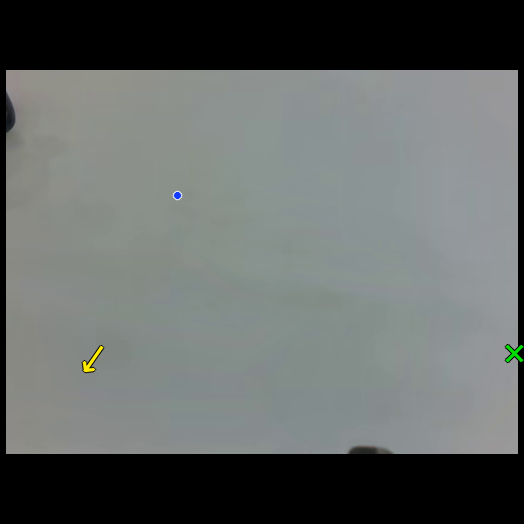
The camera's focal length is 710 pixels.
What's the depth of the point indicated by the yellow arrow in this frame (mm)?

493 millimetres

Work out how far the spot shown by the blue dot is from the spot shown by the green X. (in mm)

291 millimetres

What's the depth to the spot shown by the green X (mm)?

539 millimetres

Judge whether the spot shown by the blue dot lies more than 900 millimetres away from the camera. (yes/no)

No

